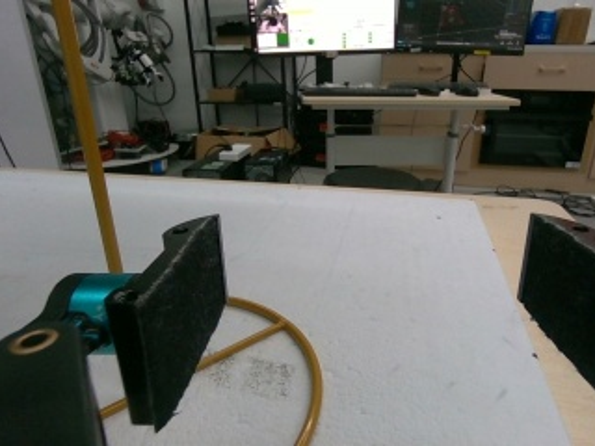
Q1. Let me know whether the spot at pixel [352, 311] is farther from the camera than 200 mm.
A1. Yes

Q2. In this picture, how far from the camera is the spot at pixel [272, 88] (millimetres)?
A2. 3158 mm

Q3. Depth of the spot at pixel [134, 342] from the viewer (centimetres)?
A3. 6.5 cm

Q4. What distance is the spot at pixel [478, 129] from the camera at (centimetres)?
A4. 241.3 cm

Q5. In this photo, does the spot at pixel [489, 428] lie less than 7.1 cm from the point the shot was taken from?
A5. No

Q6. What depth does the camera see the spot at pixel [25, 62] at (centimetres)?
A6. 197.5 cm

